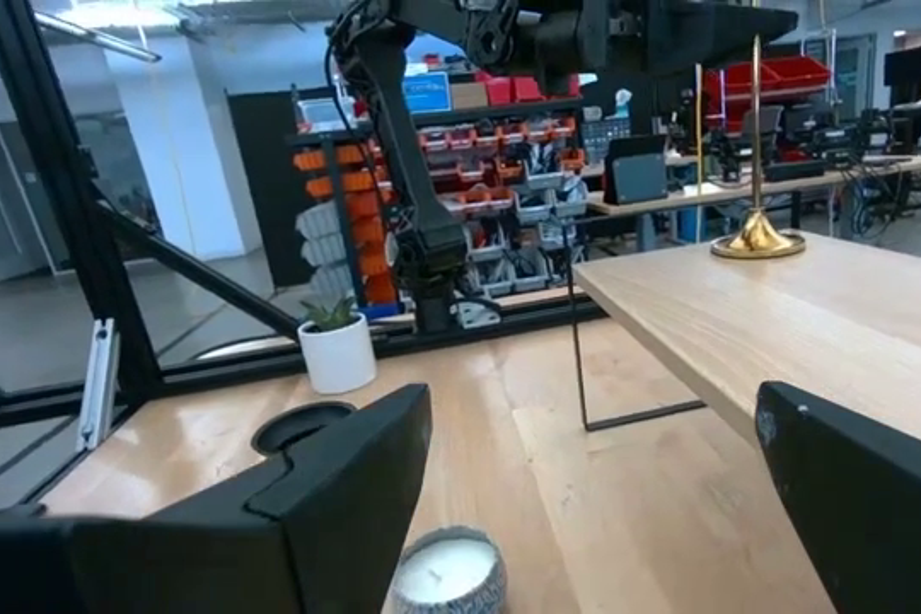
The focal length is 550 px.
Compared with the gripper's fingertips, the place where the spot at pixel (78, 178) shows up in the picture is higher.
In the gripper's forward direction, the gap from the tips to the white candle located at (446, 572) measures 0.129 meters.
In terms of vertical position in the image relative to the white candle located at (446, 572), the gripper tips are further up.
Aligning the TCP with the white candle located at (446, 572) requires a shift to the left.
